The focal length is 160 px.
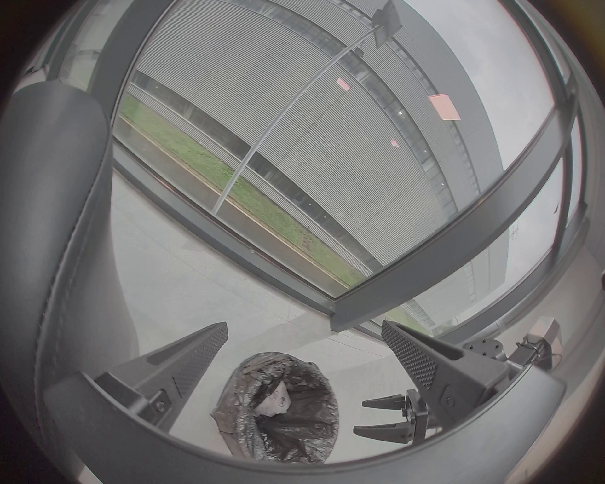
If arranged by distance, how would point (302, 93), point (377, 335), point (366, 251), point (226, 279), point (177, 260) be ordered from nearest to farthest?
point (302, 93) → point (177, 260) → point (226, 279) → point (366, 251) → point (377, 335)

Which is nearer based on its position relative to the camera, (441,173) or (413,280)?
(441,173)

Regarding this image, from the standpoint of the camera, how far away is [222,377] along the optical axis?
342mm

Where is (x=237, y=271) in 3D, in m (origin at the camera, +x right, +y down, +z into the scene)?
(-0.250, 0.109, 0.603)

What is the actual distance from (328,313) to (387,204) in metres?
0.584

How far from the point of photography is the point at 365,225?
59.8 centimetres

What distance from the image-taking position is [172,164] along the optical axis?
1.551ft

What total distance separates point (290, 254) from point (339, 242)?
0.674 feet

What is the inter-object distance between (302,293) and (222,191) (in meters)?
0.532

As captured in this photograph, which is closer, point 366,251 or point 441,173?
point 441,173

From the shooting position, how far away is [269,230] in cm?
62.7

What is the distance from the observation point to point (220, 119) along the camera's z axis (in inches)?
15.76

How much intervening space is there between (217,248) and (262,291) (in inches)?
9.44

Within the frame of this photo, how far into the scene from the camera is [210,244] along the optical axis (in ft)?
1.872

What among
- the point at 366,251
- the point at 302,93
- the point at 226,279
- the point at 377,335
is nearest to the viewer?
the point at 302,93

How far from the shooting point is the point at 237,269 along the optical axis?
60.9 cm

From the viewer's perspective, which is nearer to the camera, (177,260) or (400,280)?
(177,260)

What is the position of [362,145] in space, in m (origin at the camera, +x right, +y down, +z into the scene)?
(0.180, -0.297, 0.438)

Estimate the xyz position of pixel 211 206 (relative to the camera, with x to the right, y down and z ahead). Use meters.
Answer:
(-0.352, -0.142, 0.576)

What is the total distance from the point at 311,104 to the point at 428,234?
66.7 centimetres

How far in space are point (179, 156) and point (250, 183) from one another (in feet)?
0.956

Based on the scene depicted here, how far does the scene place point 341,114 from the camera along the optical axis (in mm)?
391

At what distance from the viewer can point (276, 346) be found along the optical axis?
1.703 ft
